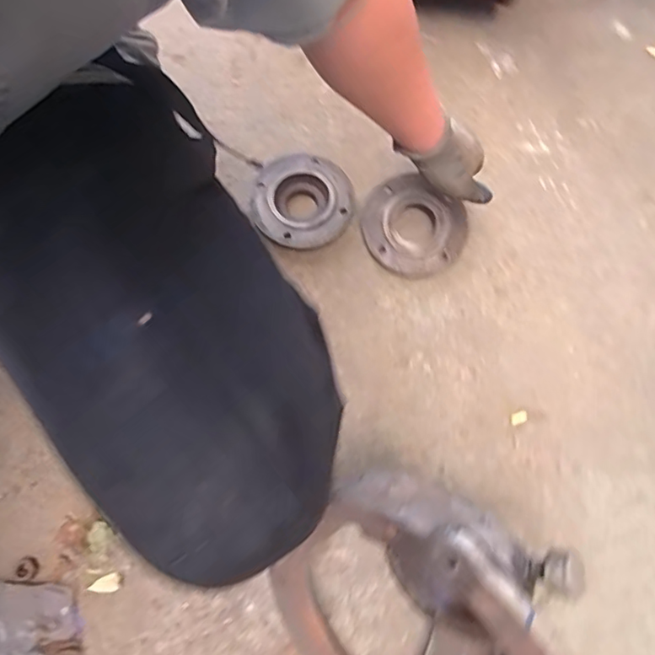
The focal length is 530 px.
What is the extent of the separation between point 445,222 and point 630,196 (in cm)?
31.5

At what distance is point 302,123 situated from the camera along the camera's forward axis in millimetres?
851

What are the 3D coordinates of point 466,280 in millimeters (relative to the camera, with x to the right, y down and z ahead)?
(205, -70, 784)

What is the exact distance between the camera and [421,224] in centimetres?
79.3

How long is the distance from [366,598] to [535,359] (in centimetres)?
38.9

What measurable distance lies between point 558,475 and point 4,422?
0.736 meters

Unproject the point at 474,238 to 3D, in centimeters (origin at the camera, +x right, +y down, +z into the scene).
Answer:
(22.3, -13.6, 80.4)

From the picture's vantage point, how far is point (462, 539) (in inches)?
17.00

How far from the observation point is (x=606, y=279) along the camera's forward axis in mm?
794

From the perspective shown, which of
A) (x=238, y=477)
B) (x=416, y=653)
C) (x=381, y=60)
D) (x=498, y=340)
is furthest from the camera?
(x=498, y=340)

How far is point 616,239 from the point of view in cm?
80.6

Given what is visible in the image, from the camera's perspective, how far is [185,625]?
65.0cm

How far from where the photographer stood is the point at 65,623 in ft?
2.115

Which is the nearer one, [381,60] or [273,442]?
[273,442]

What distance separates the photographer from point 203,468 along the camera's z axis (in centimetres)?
27.8

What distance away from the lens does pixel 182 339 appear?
0.291 meters

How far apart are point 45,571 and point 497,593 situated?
537 millimetres

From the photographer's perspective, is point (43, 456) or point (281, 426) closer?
point (281, 426)

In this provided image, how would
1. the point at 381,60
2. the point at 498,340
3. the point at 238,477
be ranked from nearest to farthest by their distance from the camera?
the point at 238,477 → the point at 381,60 → the point at 498,340

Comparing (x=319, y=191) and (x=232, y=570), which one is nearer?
(x=232, y=570)

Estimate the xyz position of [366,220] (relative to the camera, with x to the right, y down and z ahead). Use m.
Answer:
(0.058, -0.160, 0.789)

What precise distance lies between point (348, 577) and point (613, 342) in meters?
0.489

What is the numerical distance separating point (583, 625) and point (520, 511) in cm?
14.8
